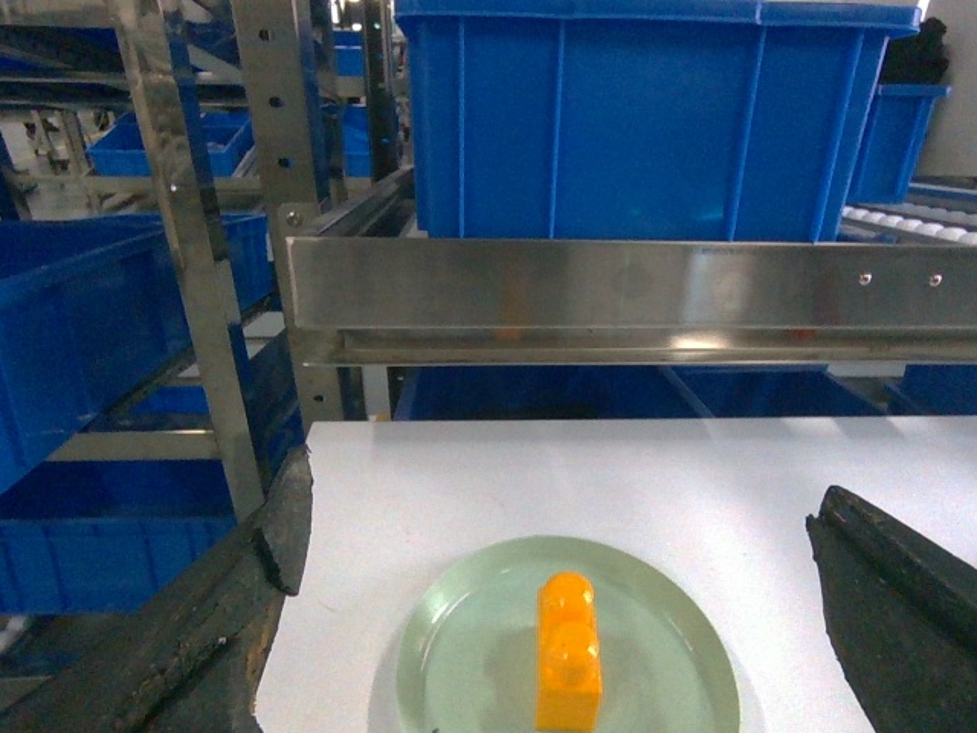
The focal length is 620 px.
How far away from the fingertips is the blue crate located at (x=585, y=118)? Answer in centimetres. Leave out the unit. 38.3
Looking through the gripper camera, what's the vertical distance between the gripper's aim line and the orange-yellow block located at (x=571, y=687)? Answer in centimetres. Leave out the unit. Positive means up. -21.1
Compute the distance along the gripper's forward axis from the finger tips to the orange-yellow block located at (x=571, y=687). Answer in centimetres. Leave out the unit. 10.5
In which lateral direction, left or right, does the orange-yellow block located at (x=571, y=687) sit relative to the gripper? right
